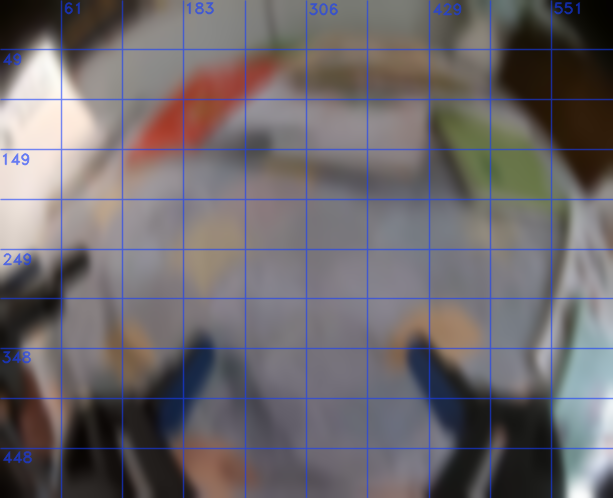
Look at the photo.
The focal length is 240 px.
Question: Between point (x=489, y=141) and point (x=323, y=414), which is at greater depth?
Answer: point (x=489, y=141)

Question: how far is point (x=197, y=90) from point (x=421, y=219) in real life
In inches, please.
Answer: 10

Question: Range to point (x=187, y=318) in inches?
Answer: 4

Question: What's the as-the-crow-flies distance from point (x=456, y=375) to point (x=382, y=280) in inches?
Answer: 2

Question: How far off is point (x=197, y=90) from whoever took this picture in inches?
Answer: 7

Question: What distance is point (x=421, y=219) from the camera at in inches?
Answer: 4

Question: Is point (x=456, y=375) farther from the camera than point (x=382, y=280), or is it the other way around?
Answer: point (x=382, y=280)

